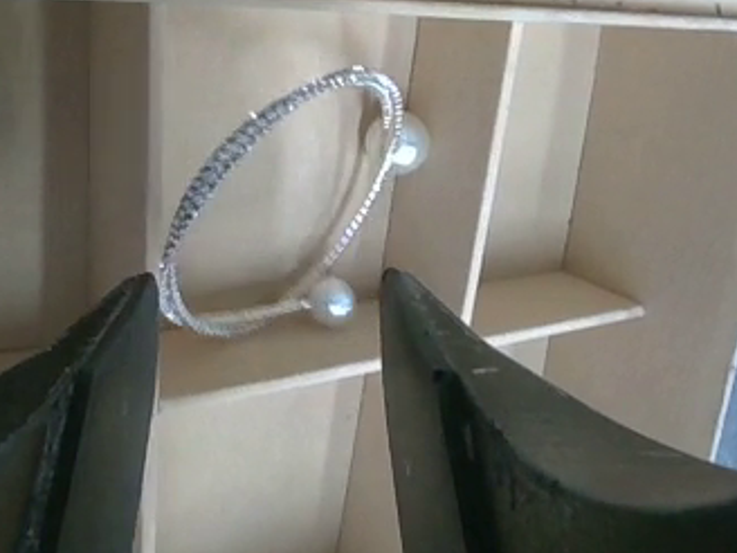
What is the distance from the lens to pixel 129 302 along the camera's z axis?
127 millimetres

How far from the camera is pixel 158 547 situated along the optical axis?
0.221 metres

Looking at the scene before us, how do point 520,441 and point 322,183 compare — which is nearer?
point 520,441

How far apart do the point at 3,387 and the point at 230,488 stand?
142 millimetres

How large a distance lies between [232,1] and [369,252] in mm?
110

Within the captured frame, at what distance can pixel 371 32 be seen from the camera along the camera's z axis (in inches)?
8.09

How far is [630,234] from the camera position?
25.8cm

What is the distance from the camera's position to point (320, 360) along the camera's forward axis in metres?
0.196

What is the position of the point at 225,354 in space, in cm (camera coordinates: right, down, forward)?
(-3.1, 1.7, 19.2)

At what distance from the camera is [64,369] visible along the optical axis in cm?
9.9

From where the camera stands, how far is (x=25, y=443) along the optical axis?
78mm

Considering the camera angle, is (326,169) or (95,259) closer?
(95,259)

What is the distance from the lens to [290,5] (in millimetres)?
127

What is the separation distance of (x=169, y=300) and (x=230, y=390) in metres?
0.024

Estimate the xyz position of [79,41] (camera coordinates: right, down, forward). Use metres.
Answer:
(-0.056, -0.046, 0.164)

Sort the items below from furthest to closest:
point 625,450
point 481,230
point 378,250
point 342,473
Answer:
point 342,473
point 378,250
point 481,230
point 625,450

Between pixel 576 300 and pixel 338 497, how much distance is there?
8.6 centimetres

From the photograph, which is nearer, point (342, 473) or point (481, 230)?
point (481, 230)

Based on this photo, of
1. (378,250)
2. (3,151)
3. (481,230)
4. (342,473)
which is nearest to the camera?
(3,151)

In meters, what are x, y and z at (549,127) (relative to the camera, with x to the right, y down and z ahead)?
(0.051, -0.043, 0.255)

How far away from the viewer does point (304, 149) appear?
0.205m

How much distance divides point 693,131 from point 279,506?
14.7 centimetres
